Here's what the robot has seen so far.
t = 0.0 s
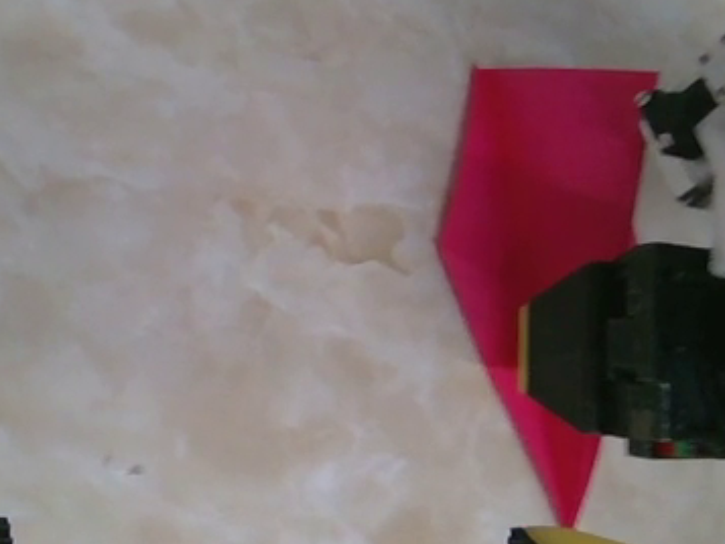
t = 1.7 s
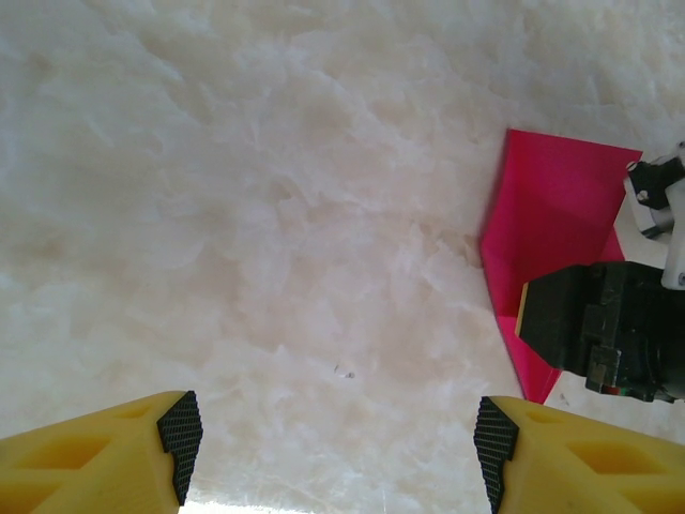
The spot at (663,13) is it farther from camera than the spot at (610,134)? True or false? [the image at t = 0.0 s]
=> True
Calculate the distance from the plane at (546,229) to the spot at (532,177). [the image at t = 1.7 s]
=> roughly 1.5 inches
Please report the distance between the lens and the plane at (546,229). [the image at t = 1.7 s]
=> The camera is 11.6 inches from the plane at (546,229).
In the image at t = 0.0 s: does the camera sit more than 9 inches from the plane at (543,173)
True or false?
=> True
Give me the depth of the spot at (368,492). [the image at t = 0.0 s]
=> It's roughly 11.6 inches from the lens.
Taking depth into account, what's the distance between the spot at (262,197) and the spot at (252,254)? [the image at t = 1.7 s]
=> Close to 1.2 inches.
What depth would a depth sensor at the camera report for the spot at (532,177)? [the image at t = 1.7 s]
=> Close to 11.7 inches.
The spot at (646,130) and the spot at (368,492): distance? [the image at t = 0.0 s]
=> It's about 6.4 inches.
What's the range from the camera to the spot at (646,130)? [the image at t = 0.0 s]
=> Roughly 11.6 inches.
